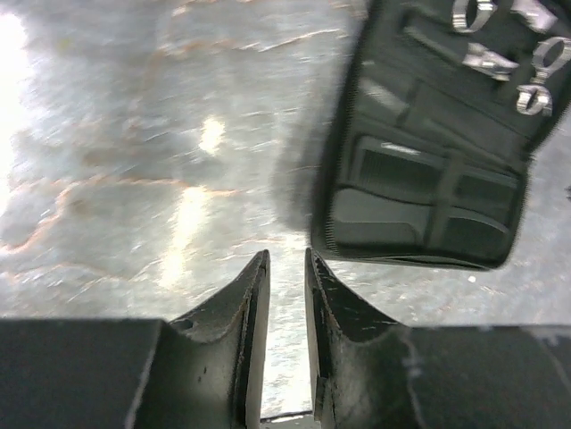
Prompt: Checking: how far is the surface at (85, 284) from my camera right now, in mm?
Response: 178

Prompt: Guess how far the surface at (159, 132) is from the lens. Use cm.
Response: 16.6

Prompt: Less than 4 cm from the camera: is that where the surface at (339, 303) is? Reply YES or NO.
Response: NO

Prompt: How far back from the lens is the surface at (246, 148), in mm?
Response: 190

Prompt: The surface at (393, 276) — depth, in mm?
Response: 295

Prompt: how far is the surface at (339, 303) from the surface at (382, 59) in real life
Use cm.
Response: 16.9

